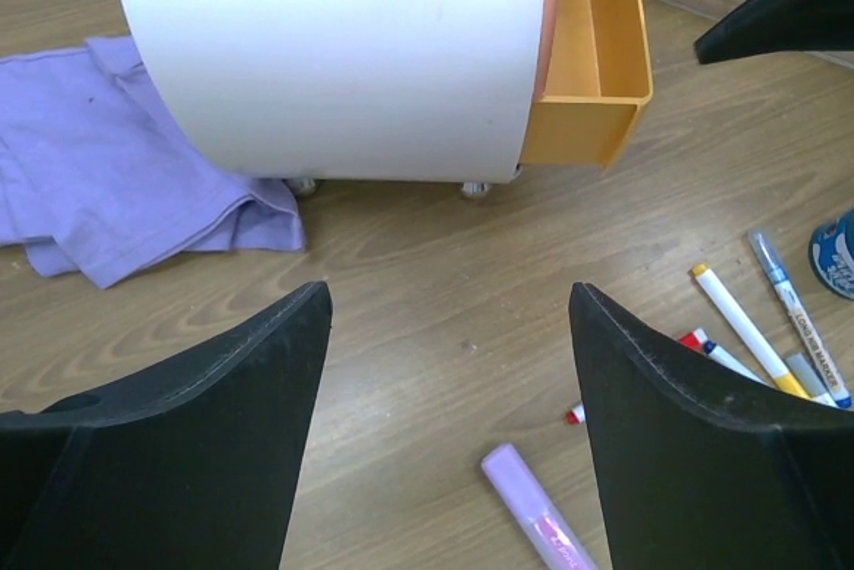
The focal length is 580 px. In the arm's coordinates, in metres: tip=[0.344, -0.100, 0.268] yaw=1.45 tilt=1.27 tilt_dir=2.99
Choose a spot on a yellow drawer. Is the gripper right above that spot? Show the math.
Yellow drawer: at (608, 84)
Where the gripper would land: (435, 399)
Offset right in the image ≈ 0.092 m
Offset up in the image ≈ 0.156 m
Image right, in the arm's axes = (cos(yaw), sin(yaw)) = (cos(1.45), sin(1.45)) = (0.121, 0.993)
Image up, in the arm's axes = (-sin(yaw), cos(yaw)) = (-0.993, 0.121)
Move = offset right · image right + offset up · image up = 0.092 · (0.121, 0.993) + 0.156 · (-0.993, 0.121) = (-0.144, 0.110) m
Target = tip + move = (0.344, -0.100) + (-0.144, 0.110) = (0.200, 0.010) m
Length of the move = √((-0.144)² + 0.110²) = 0.181 m
Lined up (within 0.02 m)? 0.181 ≥ 0.02, so no
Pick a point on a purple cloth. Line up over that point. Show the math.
Purple cloth: at (109, 191)
Where the gripper would land: (435, 399)
Offset right in the image ≈ -0.218 m
Offset up in the image ≈ 0.127 m
Image right, in the arm's axes = (cos(yaw), sin(yaw)) = (cos(1.45), sin(1.45)) = (0.121, 0.993)
Image up, in the arm's axes = (-sin(yaw), cos(yaw)) = (-0.993, 0.121)
Move = offset right · image right + offset up · image up = -0.218 · (0.121, 0.993) + 0.127 · (-0.993, 0.121) = (-0.152, -0.201) m
Target = tip + move = (0.344, -0.100) + (-0.152, -0.201) = (0.192, -0.301) m
Length of the move = √((-0.152)² + (-0.201)²) = 0.252 m
Lined up before the move (within 0.02 m)? 0.252 ≥ 0.02, so no
